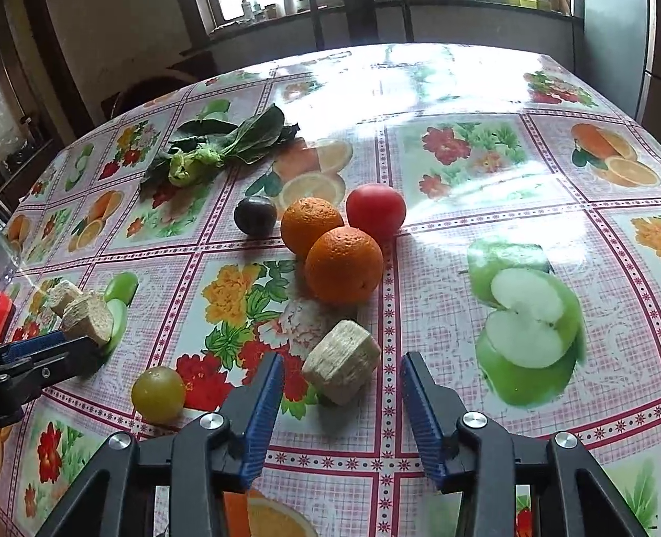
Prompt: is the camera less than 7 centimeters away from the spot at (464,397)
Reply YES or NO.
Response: NO.

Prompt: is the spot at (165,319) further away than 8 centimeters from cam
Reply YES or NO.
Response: YES.

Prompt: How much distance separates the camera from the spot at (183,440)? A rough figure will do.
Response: 7 centimeters.

